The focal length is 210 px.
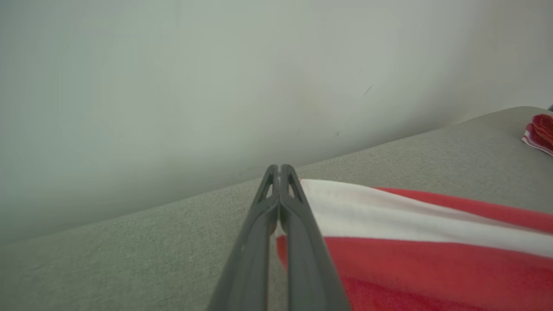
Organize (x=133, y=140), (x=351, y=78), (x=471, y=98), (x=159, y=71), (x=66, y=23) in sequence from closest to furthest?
(x=66, y=23) → (x=159, y=71) → (x=133, y=140) → (x=351, y=78) → (x=471, y=98)

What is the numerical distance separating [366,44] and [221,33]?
174 millimetres

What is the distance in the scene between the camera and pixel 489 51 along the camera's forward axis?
1.145 ft

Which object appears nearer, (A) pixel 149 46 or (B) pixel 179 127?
(A) pixel 149 46

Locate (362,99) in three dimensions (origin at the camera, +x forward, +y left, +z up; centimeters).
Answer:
(32.1, -13.4, 7.8)

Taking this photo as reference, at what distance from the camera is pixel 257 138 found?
30.2 centimetres

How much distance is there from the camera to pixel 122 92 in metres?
0.197

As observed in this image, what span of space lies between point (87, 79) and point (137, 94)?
40 mm

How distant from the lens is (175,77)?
0.671 feet

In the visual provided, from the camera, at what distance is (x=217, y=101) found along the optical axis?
239 millimetres

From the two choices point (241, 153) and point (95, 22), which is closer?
point (95, 22)

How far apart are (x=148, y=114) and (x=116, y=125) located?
3.5cm

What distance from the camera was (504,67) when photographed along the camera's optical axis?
1.322ft

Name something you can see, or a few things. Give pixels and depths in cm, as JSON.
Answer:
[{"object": "pale wall", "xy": [172, 87], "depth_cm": 21.0}]

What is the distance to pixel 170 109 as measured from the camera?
0.226 meters

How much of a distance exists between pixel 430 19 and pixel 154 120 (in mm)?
359

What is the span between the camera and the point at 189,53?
7.63 inches

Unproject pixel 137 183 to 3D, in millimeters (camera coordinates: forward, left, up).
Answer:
(283, 185, -45)
